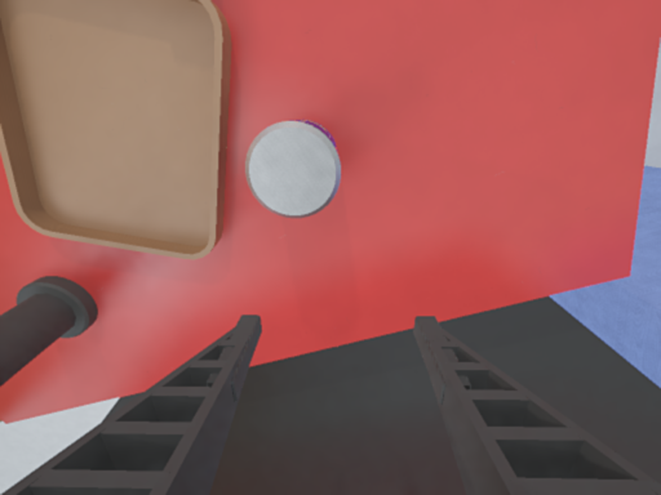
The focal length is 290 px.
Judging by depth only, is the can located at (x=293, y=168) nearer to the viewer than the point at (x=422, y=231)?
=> Yep.
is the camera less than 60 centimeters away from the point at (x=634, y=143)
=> Yep.
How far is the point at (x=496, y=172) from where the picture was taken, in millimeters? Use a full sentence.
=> From the viewpoint of this photo, the point at (x=496, y=172) is 331 millimeters away.
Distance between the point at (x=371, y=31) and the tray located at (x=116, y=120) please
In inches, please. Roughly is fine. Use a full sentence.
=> A straight line from the point at (x=371, y=31) to the tray located at (x=116, y=120) would be 11 inches long.
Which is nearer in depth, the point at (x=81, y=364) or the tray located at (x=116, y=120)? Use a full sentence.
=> When the point at (x=81, y=364) and the tray located at (x=116, y=120) are compared by distance to the camera, the closer is the tray located at (x=116, y=120).
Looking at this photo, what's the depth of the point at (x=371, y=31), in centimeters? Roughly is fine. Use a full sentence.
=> Measured from the camera, the point at (x=371, y=31) is 28 centimeters away.
